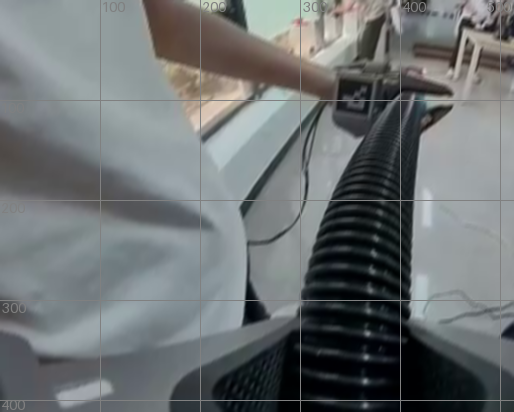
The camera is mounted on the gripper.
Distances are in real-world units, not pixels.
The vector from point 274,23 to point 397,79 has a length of 2.20 m.
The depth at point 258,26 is 1.77 m.
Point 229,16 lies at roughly 1.45 m from the camera.
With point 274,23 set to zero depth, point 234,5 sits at -0.51 m.
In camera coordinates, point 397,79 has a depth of 0.27 m.
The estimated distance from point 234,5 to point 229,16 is 0.08 m.
